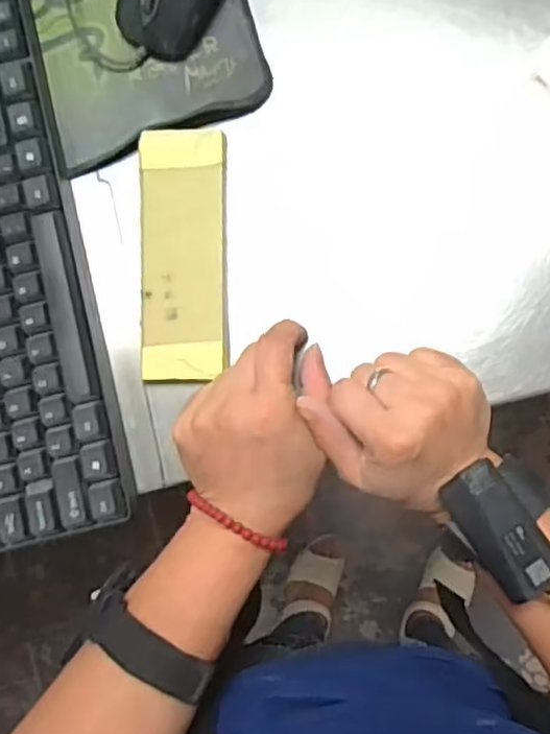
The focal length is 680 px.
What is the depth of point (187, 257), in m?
0.401
